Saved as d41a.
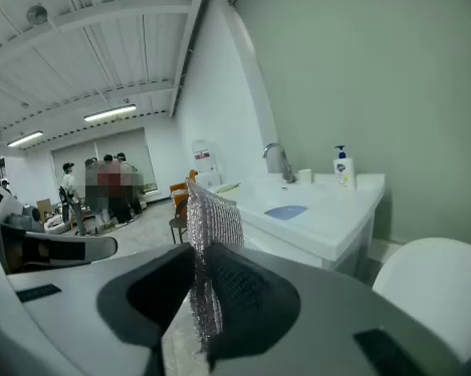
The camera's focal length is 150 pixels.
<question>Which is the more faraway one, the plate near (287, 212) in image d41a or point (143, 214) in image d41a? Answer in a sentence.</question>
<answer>Point (143, 214) in image d41a is further.</answer>
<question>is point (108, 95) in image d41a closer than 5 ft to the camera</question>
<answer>No</answer>
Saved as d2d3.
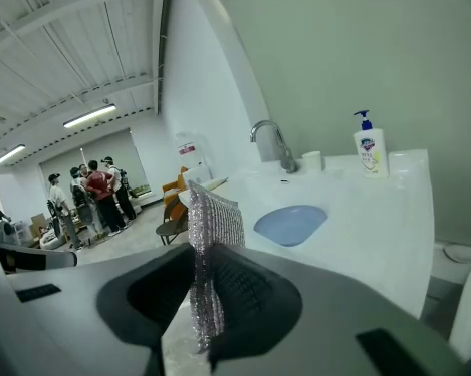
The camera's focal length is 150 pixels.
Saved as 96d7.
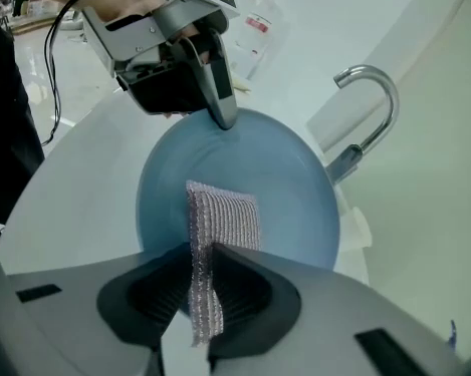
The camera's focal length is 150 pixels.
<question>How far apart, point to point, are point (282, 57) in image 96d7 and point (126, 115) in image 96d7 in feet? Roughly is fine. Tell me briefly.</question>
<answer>Somewhere around 3 ft.</answer>
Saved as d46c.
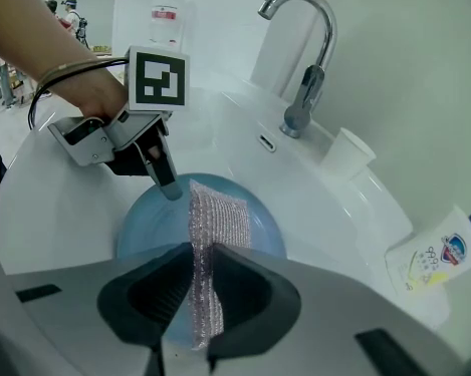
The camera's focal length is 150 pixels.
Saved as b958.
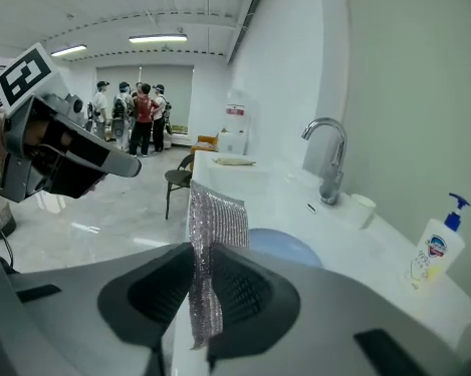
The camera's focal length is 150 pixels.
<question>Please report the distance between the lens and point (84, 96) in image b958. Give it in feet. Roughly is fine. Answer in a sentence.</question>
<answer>The camera is 8 ft from point (84, 96) in image b958.</answer>
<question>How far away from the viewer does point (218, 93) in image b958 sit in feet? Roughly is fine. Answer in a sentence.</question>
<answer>I'd say 11 ft.</answer>
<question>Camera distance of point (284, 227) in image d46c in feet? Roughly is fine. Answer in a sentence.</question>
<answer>It's 1 ft away.</answer>
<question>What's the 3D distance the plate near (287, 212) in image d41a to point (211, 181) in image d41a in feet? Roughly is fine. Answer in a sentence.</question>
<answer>They're about 4 ft apart.</answer>
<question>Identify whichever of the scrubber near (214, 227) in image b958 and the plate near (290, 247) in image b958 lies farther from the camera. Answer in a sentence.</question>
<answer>The plate is more distant.</answer>
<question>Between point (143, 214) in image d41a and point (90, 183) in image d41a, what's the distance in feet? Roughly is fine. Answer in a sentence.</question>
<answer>My estimate is 5 ft.</answer>
